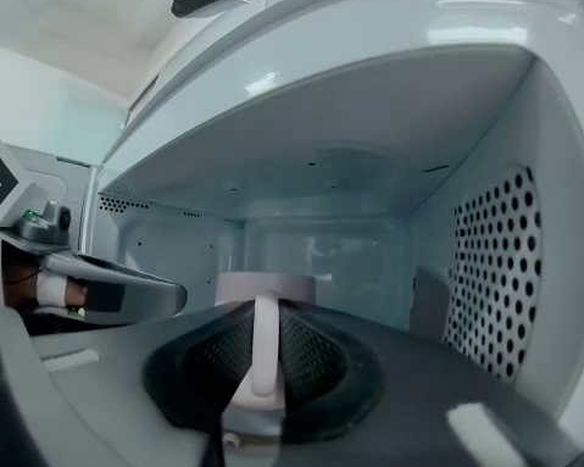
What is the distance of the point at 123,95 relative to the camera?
57.53 inches

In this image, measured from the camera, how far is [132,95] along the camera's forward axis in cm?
151.0

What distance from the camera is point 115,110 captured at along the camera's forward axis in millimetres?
1398

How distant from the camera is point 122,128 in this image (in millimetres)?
1542

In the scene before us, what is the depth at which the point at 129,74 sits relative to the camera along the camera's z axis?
1457 millimetres

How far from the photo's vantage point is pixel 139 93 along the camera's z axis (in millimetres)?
1362

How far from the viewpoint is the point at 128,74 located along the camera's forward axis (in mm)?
1440
